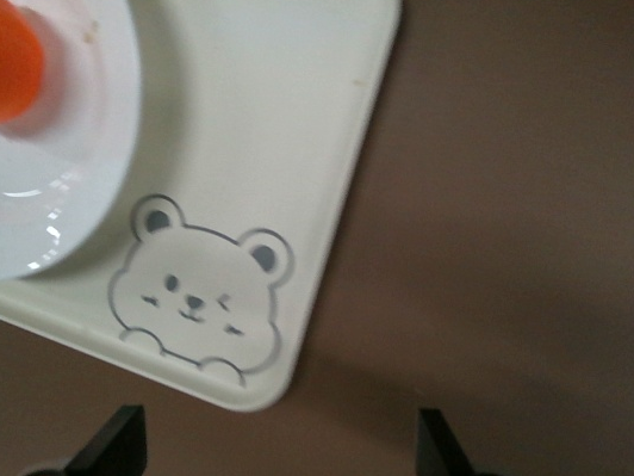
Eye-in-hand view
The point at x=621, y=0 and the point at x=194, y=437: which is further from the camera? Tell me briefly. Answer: Farther: the point at x=194, y=437
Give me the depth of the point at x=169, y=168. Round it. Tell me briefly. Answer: Close to 27 cm.
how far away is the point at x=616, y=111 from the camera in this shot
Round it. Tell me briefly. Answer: About 23 cm from the camera.
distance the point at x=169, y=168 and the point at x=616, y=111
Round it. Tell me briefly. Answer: 24 cm or so.
